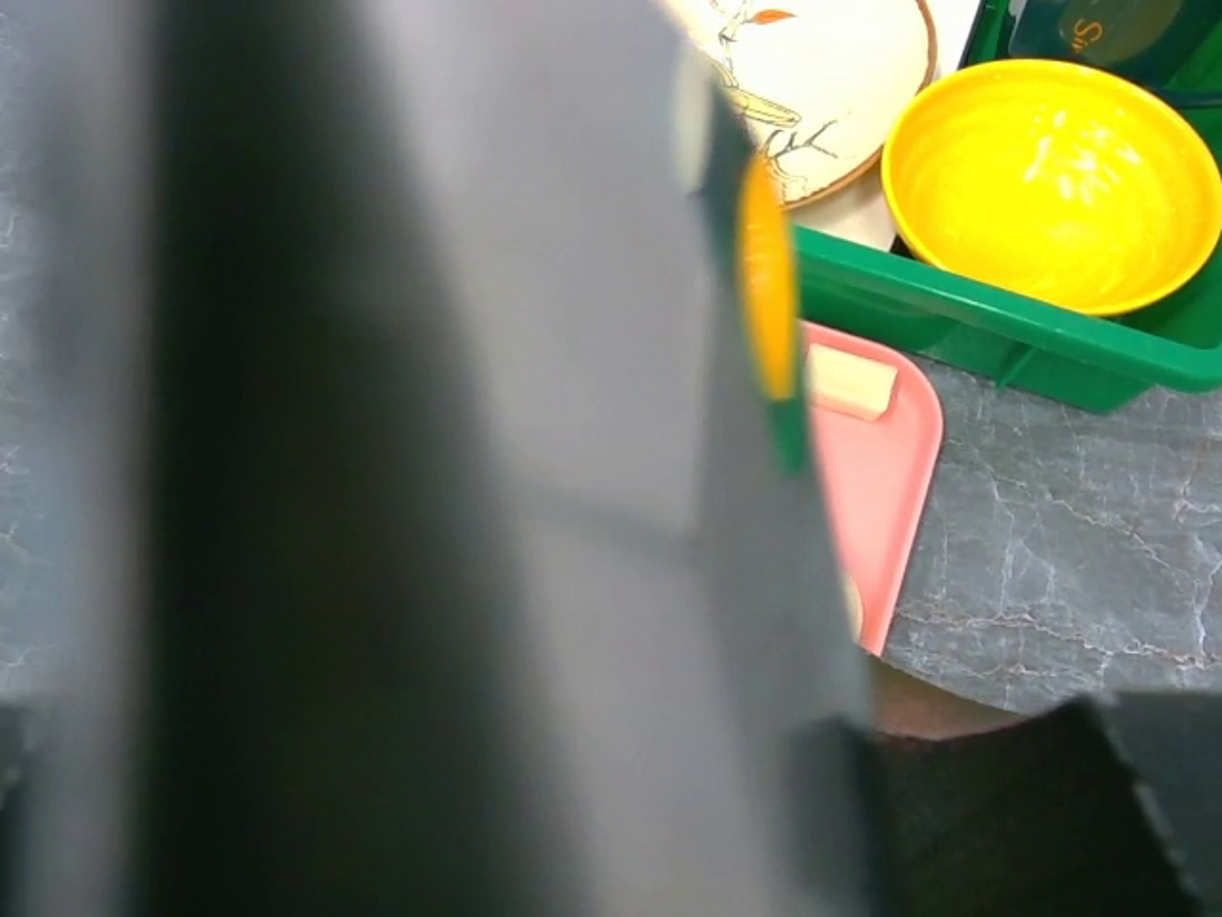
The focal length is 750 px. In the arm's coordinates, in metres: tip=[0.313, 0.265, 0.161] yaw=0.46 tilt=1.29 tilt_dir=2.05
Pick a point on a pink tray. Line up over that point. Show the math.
Pink tray: pixel (875, 463)
Going straight down, the gripper lands at: (630, 672)
Gap right in the image: about 0.101 m
Gap up in the image: about 0.080 m
Image right, in the arm's axes = (cos(yaw), sin(yaw)) = (cos(0.46), sin(0.46)) = (0.896, 0.444)
Image up, in the arm's axes = (-sin(yaw), cos(yaw)) = (-0.444, 0.896)
Move = gap right * image right + gap up * image up = 0.101 * (0.896, 0.444) + 0.080 * (-0.444, 0.896) = (0.055, 0.117) m
Target = tip + move = (0.313, 0.265) + (0.055, 0.117) = (0.368, 0.382) m
Distance to move = sqrt(0.055^2 + 0.117^2) = 0.129 m
Lined up before moving (within 0.02 m)? 0.129 >= 0.02, so no
